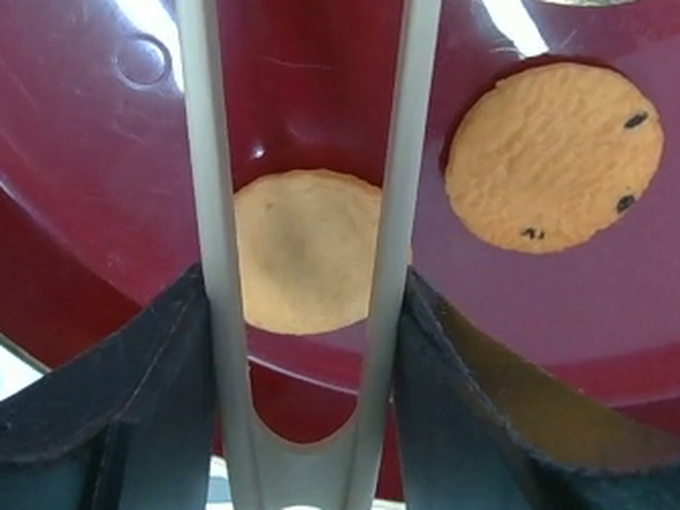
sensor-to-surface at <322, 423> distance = 19 centimetres
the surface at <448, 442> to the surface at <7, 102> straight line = 11 centimetres
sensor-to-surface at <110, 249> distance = 18 centimetres
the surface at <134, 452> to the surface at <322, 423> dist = 12 centimetres
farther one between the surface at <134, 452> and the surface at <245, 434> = the surface at <245, 434>
